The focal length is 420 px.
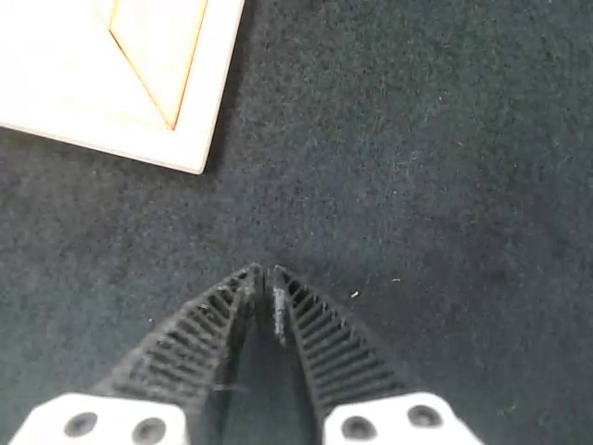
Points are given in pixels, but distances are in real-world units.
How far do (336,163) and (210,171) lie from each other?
0.043m

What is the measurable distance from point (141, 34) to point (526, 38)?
0.451 feet

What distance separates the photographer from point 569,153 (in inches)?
6.13

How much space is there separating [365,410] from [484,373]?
0.091 metres

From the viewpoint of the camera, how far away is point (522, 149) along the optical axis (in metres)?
0.154

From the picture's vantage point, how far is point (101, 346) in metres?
0.132

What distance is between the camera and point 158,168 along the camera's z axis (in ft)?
0.451

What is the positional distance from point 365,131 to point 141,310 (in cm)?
9.5

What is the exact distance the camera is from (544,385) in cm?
14.9

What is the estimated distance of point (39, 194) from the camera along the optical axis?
0.132 meters

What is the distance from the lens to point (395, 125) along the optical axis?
14.8 cm

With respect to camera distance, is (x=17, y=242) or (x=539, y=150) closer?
(x=17, y=242)

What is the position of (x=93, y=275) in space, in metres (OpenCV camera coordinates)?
(-0.062, 0.019, 0.133)

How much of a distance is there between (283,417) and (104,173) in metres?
0.098

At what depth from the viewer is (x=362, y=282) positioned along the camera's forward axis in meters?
0.143

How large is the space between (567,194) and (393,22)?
3.50 inches

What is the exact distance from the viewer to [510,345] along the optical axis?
14.9cm

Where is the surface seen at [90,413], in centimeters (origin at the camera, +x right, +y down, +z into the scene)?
(-3.5, 3.4, 7.3)

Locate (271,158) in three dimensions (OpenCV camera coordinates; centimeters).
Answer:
(-0.7, -2.0, 14.2)

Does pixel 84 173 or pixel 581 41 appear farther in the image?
pixel 581 41
